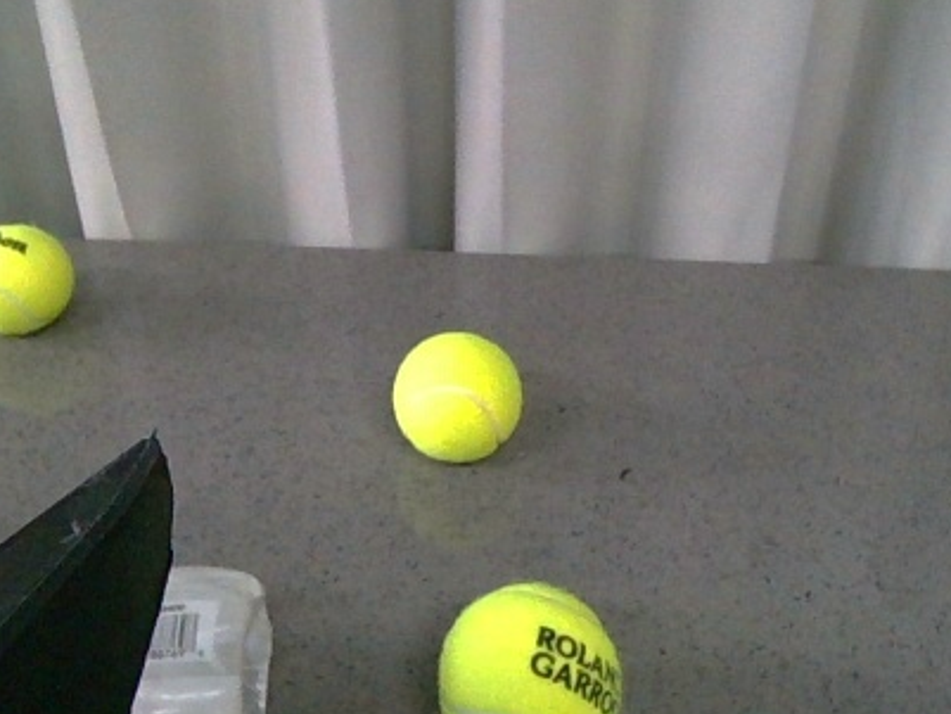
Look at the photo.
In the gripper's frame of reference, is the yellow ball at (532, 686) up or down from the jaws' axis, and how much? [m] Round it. 0.22 metres down
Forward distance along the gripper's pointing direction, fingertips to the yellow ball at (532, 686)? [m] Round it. Roughly 0.13 metres
